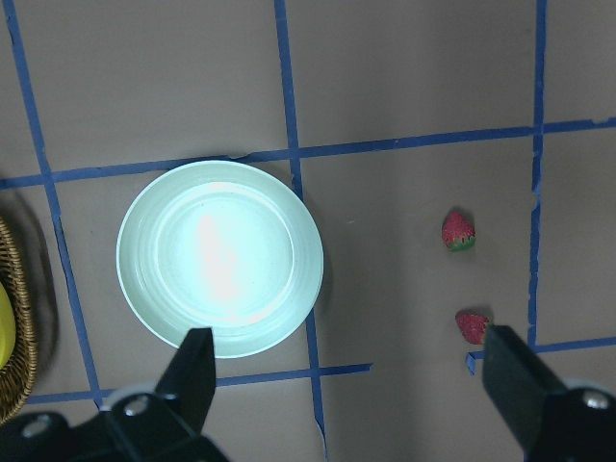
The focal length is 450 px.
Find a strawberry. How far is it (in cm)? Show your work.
Position in the image: (458, 231)
Endpoints: (445, 221), (470, 246)
Size in the image = √((470 - 445)² + (246 - 221)²) = 35 px
Real size ≈ 3.5 cm
Depth = focal length · real size / size in the image = 450 · 3.5 / 35 = 45.0 cm
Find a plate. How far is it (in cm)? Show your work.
Position in the image: (218, 250)
Endpoints: (120, 233), (319, 283)
Size in the image = √((319 - 120)² + (283 - 233)²) = 205 px
Real size ≈ 19.8 cm
Depth = focal length · real size / size in the image = 450 · 19.8 / 205 = 43.5 cm
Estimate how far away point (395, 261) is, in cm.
46.6
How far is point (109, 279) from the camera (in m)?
0.46
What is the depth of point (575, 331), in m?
0.49
